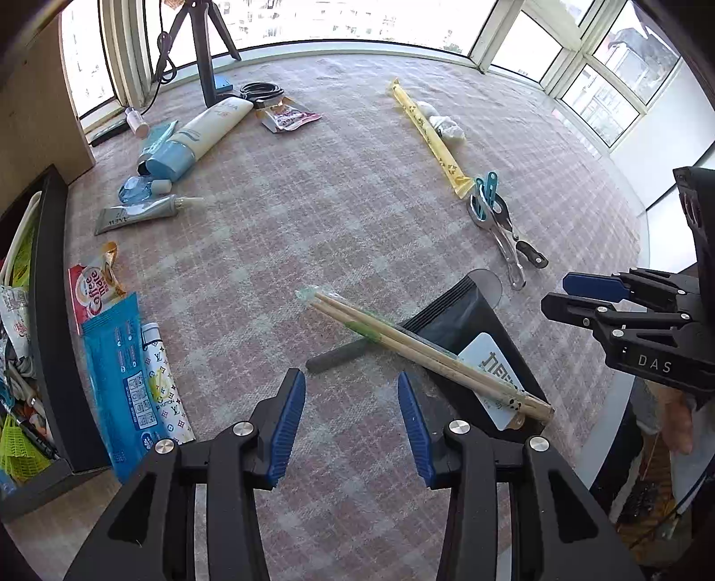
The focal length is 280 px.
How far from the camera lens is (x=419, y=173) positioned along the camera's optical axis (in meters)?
0.259

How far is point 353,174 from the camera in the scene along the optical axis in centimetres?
23.8

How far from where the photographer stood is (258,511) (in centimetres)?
12.5

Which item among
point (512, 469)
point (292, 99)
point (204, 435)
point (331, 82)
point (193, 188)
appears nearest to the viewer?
point (512, 469)

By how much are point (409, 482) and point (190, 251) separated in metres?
0.227

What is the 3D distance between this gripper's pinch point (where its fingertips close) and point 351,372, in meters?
0.042

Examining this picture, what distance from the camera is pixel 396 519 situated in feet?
0.451

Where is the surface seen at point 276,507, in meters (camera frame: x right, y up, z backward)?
(-0.048, -0.128, -0.129)

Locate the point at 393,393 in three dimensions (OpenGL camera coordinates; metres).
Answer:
(0.026, -0.061, -0.171)

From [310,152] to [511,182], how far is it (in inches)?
10.28

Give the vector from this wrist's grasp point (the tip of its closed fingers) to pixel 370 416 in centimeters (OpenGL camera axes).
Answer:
(1.1, -3.9, -3.2)

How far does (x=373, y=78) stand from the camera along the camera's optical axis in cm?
34.8

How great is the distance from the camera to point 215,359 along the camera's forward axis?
0.156 metres

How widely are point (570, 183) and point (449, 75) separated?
368 millimetres

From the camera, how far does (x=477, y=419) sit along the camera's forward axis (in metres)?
0.165

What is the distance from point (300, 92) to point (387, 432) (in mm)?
398

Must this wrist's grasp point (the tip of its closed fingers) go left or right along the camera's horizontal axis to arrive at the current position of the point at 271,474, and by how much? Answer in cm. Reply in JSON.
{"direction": "left", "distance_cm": 2.3}

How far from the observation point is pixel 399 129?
0.288m

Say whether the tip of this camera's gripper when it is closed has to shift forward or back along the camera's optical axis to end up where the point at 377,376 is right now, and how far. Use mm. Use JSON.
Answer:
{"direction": "forward", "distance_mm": 43}

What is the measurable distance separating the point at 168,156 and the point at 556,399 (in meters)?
0.418

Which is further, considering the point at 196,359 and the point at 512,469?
the point at 196,359

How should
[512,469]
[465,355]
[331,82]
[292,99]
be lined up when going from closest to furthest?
[512,469] → [465,355] → [292,99] → [331,82]

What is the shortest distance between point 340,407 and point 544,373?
0.187 metres

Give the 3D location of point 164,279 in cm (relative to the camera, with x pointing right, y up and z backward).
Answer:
(-14.0, 1.5, -16.7)

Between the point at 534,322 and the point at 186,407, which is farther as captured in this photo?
the point at 534,322

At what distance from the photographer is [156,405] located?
0.127 meters

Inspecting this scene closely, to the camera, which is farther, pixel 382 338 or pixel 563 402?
pixel 563 402
